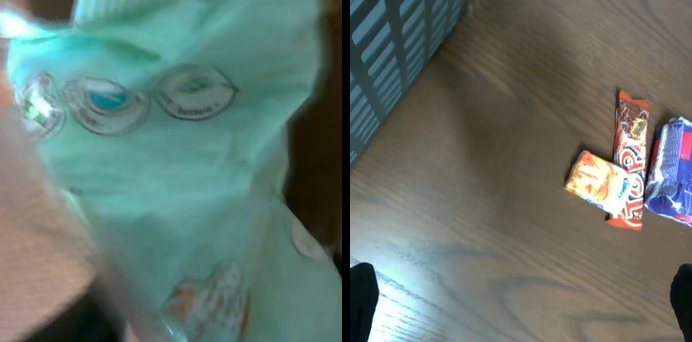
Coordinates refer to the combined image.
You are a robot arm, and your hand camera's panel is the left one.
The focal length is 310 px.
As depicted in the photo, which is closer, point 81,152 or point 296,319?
point 296,319

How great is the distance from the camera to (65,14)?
0.089m

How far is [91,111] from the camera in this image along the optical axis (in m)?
0.083

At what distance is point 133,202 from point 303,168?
47 mm

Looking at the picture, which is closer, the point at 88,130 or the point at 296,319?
the point at 296,319

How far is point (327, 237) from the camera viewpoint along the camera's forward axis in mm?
86

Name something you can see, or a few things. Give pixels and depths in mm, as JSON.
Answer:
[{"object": "packet", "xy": [185, 171], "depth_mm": 79}]

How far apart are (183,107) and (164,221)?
29mm

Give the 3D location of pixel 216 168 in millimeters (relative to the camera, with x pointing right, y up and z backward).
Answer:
(12, 1, -77)

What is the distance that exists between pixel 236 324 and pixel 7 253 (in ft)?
0.381

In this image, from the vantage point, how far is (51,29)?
0.090 m

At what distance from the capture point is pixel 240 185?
77mm

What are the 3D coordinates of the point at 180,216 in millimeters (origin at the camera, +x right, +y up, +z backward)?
(3, -11, -77)

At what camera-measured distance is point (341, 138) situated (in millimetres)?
74

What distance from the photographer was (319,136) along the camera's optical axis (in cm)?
7.6

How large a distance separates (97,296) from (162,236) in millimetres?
20

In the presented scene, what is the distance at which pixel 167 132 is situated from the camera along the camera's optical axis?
8.1 cm
